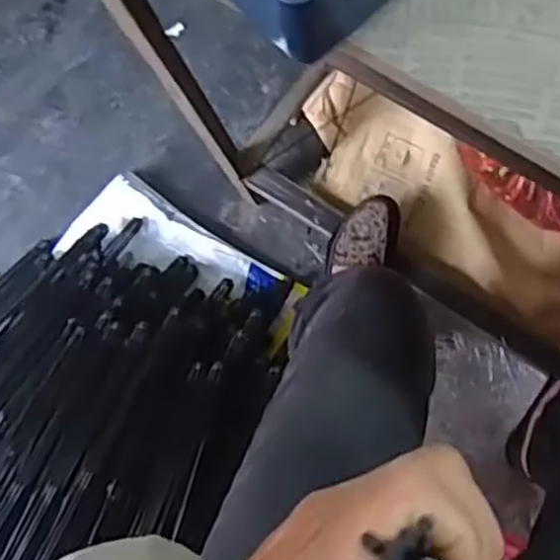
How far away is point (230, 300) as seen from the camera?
3.635ft

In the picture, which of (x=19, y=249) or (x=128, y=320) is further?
(x=19, y=249)

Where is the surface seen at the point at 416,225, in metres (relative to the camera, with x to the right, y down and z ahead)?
(0.200, -0.080, 0.996)

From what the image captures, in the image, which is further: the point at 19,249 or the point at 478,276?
the point at 19,249

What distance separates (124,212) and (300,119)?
327mm

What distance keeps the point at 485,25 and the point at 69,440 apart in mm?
801

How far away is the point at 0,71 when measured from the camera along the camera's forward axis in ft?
4.283

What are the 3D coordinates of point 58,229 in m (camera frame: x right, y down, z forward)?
(-0.368, -0.091, 1.231)

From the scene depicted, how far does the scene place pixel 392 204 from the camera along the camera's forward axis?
92.2 cm

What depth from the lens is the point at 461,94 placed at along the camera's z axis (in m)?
0.306

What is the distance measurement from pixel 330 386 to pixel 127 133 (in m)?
0.854

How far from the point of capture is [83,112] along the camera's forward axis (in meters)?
1.255

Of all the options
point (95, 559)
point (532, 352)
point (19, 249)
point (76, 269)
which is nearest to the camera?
point (95, 559)

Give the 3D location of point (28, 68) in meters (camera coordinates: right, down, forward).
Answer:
(-0.458, -0.392, 1.307)

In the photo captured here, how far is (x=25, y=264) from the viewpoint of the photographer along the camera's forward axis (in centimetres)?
120.3

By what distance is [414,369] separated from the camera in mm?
532

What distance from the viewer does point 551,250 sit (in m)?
0.967

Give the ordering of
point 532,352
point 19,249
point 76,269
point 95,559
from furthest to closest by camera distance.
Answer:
point 19,249, point 76,269, point 532,352, point 95,559

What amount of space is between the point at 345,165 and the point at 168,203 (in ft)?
1.023

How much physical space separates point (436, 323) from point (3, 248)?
73.3 cm

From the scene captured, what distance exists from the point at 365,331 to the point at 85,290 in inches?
25.01

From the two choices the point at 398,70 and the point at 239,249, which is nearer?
the point at 398,70

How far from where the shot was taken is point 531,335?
0.914 metres
